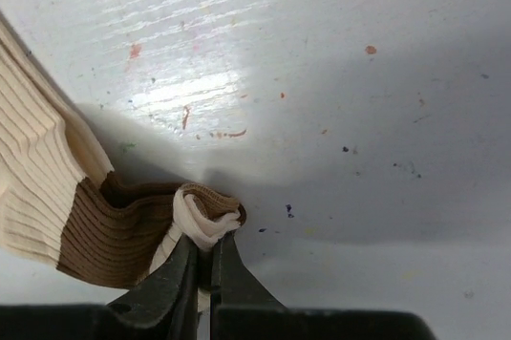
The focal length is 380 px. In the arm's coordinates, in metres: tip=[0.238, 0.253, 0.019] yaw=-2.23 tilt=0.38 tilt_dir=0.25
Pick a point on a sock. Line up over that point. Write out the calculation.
Sock: pixel (1, 137)
Where the gripper would land: (217, 223)
Error right in the picture ≈ -0.090 m
Error up in the picture ≈ 0.031 m
Picture right, in the arm's axes = (cos(yaw), sin(yaw)) = (cos(-2.23), sin(-2.23)) = (-0.612, -0.790)
Picture up, in the arm's axes = (-sin(yaw), cos(yaw)) = (0.790, -0.612)
Move = error right · picture right + error up · picture up = -0.090 · (-0.612, -0.790) + 0.031 · (0.790, -0.612) = (0.080, 0.052) m
Target = tip + move = (0.238, 0.253) + (0.080, 0.052) = (0.318, 0.305) m
Length of the move = √(0.080² + 0.052²) = 0.095 m
Already lined up (within 0.02 m)? 0.095 ≥ 0.02, so no
